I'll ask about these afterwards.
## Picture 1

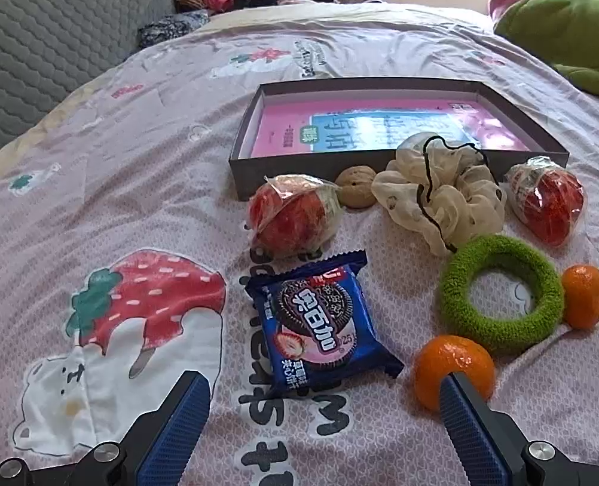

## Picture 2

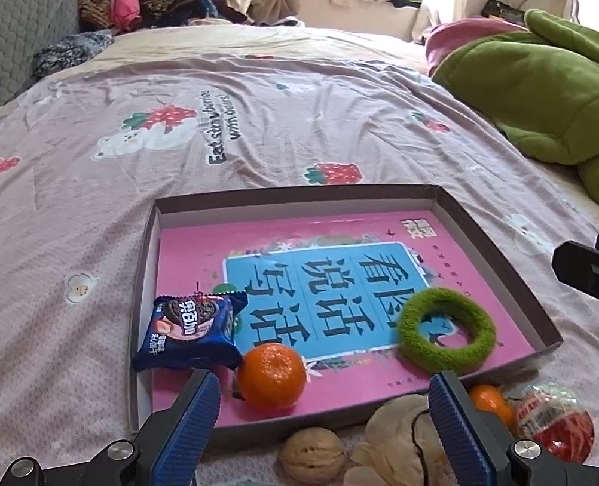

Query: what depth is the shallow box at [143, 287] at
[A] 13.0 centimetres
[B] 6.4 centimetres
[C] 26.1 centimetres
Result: [C]
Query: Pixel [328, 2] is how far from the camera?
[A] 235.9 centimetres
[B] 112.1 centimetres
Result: [A]
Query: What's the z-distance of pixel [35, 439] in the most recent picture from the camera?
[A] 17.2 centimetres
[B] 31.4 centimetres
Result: [A]
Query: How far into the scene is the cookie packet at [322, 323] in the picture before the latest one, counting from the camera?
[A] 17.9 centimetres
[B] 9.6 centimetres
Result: [A]
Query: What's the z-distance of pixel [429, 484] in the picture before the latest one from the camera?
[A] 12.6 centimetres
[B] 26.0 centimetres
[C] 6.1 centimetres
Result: [A]
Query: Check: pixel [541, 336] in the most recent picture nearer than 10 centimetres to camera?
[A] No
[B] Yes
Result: [A]
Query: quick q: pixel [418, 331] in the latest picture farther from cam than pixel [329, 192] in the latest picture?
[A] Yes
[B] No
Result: [B]
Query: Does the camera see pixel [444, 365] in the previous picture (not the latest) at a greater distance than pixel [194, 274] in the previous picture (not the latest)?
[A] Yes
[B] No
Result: [B]
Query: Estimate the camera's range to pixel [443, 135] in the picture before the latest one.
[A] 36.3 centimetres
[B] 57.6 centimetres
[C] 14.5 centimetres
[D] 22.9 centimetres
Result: [A]
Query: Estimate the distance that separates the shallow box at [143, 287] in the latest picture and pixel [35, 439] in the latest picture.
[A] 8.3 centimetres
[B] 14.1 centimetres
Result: [B]
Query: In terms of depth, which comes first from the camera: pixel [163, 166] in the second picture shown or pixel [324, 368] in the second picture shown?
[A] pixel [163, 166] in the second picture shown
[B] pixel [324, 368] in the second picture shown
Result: [B]
